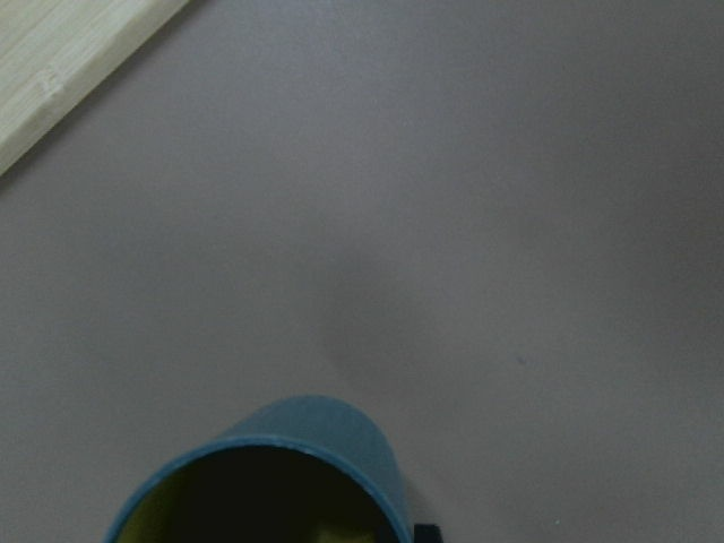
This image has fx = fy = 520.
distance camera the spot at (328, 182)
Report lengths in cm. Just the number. 27.8
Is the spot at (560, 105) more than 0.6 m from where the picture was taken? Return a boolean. false
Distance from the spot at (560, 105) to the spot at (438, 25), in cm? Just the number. 7.6
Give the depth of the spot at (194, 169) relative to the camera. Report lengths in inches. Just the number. 11.4
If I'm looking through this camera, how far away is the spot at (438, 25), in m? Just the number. 0.275
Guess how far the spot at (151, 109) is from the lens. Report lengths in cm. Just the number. 29.5
